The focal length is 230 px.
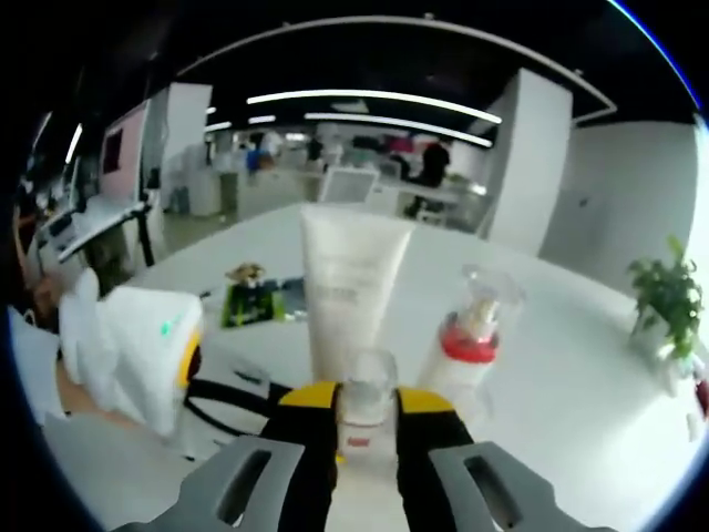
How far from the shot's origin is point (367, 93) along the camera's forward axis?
3104 millimetres

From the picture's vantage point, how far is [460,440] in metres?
0.061

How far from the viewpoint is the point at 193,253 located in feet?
1.445

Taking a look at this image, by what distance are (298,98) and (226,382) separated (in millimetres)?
4693

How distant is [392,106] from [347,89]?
85.5 cm

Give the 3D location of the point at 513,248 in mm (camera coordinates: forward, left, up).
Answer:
(2368, -1687, 334)

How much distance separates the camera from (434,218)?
2189 mm

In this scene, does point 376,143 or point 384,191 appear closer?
point 384,191

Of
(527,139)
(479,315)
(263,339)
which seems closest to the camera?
(479,315)

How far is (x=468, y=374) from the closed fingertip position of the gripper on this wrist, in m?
0.051

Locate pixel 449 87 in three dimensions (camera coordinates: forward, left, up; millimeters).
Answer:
(2837, -1357, 3216)

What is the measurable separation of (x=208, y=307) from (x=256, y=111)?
189.47 inches

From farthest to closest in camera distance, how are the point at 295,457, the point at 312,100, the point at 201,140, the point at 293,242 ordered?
the point at 312,100 > the point at 201,140 > the point at 293,242 > the point at 295,457

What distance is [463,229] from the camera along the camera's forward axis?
1.914 m

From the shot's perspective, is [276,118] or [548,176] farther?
[276,118]

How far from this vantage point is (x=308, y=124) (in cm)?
350.0

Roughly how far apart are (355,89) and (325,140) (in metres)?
1.220

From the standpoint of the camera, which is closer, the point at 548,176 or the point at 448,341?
the point at 448,341

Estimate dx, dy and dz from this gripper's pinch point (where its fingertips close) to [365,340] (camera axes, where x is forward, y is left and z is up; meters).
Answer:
(0.019, 0.014, 0.015)

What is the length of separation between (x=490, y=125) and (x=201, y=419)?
4.633 meters

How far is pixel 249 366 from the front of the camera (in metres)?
0.230

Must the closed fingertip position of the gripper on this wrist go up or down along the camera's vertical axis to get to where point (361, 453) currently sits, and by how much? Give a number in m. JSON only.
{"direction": "down", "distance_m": 0.101}

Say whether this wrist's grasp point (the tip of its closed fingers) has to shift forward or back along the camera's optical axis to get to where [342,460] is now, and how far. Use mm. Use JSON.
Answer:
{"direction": "forward", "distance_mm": 30}

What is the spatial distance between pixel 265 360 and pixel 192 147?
12.980 ft

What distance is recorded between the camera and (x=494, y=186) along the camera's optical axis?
2.360 m

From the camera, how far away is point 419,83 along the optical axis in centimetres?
290.1

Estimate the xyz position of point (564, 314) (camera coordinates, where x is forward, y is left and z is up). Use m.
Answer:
(0.438, -0.494, -0.093)
